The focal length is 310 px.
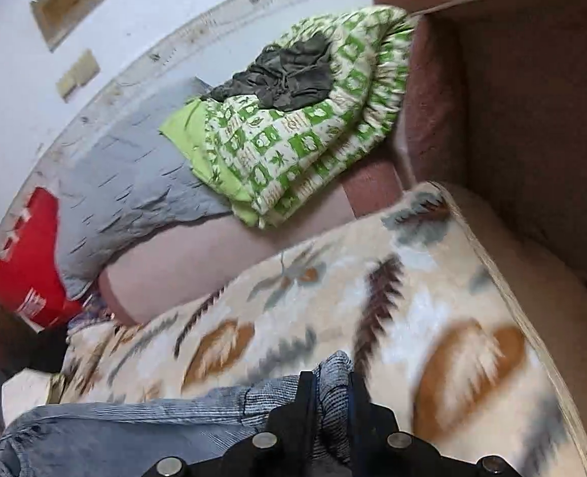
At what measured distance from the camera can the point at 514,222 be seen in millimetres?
381

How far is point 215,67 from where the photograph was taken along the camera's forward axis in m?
0.682

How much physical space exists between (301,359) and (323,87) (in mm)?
410

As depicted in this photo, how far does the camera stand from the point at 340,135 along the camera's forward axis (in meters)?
0.503

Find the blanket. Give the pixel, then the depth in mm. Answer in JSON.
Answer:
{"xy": [423, 295], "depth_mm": 358}

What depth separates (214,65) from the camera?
0.681 metres

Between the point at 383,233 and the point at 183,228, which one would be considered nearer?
the point at 383,233

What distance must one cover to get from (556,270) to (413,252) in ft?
0.682

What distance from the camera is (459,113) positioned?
0.483m

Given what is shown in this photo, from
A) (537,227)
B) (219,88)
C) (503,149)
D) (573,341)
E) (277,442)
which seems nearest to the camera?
(277,442)

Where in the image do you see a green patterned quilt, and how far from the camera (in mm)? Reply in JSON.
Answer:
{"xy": [312, 128], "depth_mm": 471}

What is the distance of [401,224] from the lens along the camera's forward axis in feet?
1.622

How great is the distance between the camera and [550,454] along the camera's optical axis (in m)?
0.140

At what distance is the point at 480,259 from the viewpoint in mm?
360

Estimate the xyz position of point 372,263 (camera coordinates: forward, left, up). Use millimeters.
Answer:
(454, -117, -37)

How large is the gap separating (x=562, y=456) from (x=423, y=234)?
367 millimetres

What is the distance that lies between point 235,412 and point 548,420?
0.845 feet

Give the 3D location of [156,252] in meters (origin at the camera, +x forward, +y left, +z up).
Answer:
(0.663, 0.311, -0.021)

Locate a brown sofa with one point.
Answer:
[575,118]

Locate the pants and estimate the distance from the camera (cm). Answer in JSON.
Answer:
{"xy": [119, 437], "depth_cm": 14.1}

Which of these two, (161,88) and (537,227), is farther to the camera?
(161,88)
